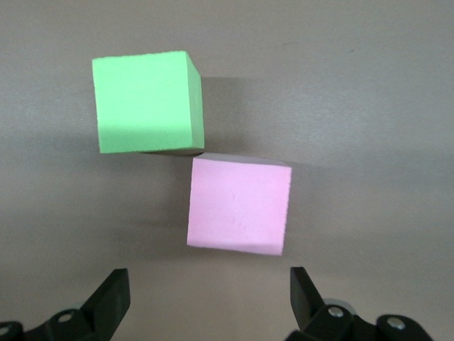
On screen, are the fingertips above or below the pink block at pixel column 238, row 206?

below

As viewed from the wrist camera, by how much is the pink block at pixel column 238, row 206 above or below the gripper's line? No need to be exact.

up: 4 cm

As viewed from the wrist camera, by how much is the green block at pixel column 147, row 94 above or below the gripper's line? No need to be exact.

up: 11 cm

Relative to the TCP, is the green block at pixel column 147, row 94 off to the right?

no

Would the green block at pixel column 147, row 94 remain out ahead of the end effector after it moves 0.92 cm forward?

yes

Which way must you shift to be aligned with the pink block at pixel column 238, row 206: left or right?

right

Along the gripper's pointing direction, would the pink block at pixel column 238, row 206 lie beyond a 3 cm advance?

no

